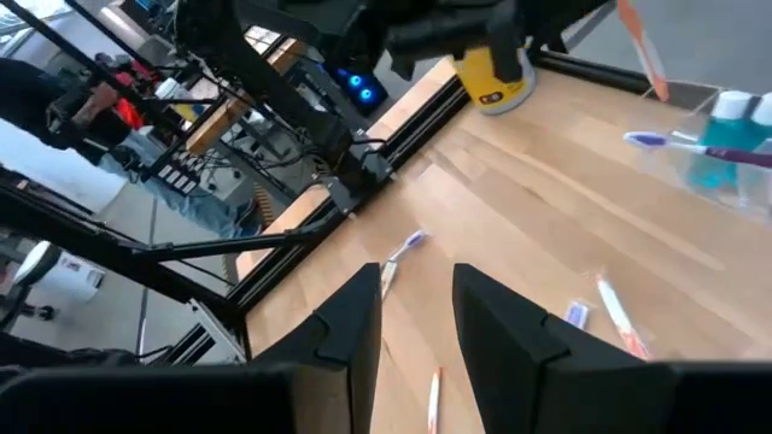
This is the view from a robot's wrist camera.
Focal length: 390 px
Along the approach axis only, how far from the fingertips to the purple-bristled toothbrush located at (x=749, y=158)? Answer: 22.1 centimeters.
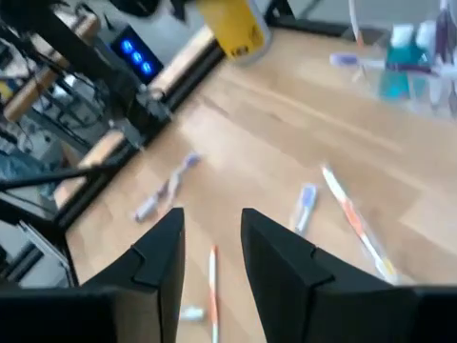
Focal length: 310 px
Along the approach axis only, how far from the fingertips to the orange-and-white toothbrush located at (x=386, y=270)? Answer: 19.5 centimeters.
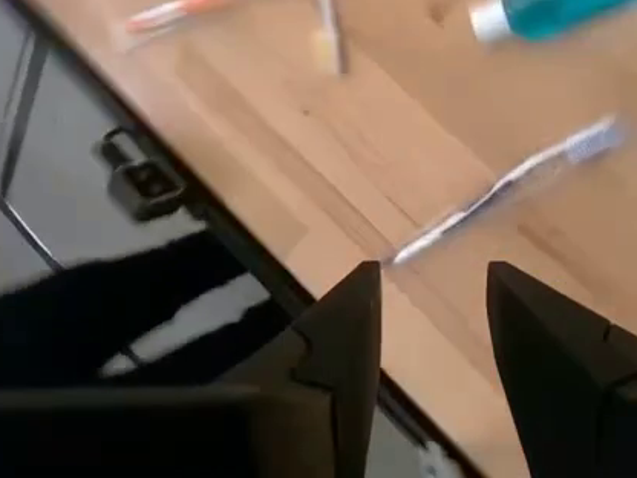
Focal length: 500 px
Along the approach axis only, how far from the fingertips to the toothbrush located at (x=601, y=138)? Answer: 17.5 centimeters.
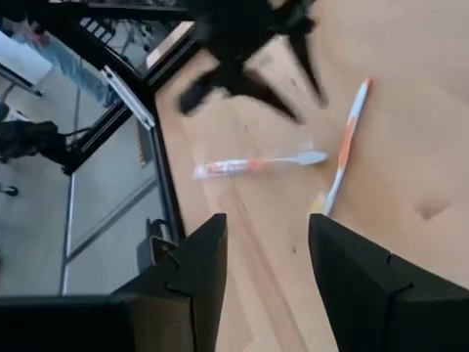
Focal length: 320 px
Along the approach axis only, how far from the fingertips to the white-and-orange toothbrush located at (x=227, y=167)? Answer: 31.1 centimeters.
